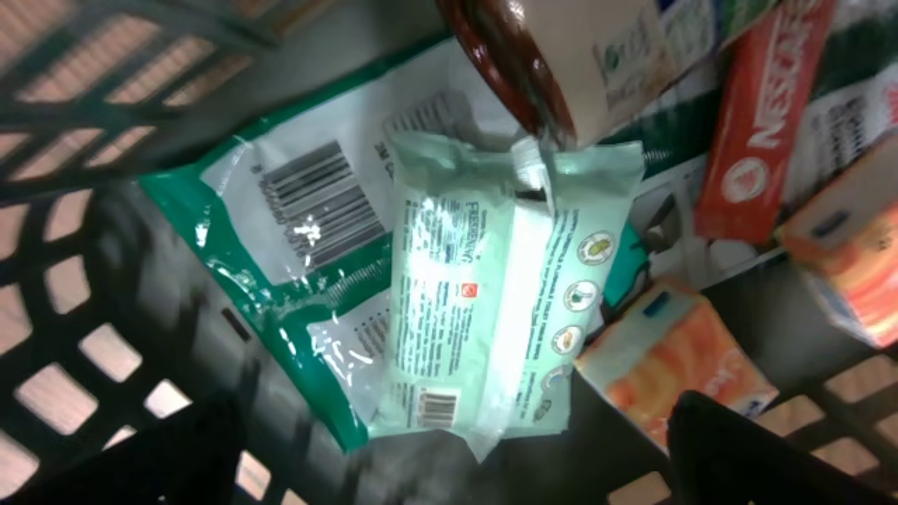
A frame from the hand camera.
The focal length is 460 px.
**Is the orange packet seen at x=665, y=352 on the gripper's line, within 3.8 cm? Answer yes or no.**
no

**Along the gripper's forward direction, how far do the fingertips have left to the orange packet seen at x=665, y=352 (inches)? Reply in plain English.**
Only counting the approach direction, the orange packet seen at x=665, y=352 is forward of the fingertip plane by 2.4 in.

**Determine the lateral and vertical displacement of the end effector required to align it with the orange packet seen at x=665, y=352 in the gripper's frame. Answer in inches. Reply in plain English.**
The sideways and vertical offset from the gripper's axis to the orange packet seen at x=665, y=352 is 3.1 in to the right and 1.3 in down.

